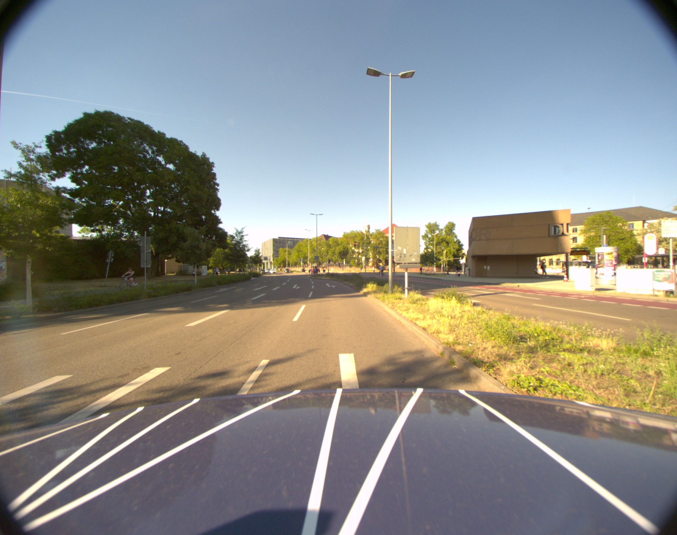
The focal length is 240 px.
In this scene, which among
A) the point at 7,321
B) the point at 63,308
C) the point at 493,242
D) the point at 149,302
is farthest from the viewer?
the point at 493,242

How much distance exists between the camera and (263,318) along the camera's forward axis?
8252mm

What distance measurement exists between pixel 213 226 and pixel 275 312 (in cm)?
2616

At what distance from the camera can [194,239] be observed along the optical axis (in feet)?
65.3

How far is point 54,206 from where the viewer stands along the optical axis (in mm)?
8347

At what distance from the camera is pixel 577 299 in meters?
11.3

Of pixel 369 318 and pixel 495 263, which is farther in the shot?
pixel 495 263

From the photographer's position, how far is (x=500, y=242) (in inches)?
1104

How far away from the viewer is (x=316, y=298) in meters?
13.1

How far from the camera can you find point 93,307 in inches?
414

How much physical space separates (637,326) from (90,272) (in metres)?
44.3

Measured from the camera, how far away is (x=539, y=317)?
8.03 meters

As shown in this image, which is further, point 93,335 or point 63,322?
point 63,322

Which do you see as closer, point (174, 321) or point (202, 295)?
point (174, 321)

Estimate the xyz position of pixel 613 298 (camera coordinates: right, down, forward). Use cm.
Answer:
(1331, 138, 1157)

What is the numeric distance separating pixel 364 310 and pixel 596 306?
9.38 metres

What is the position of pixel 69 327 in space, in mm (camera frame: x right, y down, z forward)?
(-8829, 1863, 7751)

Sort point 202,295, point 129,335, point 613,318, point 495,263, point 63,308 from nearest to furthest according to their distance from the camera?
point 129,335 → point 613,318 → point 63,308 → point 202,295 → point 495,263

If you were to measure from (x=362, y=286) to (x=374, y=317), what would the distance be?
8148 mm

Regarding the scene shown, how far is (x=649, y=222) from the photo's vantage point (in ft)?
243

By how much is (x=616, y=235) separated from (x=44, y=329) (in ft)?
395

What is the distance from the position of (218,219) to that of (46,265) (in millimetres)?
18310

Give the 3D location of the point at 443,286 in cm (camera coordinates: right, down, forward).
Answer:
(905, 139, 2081)
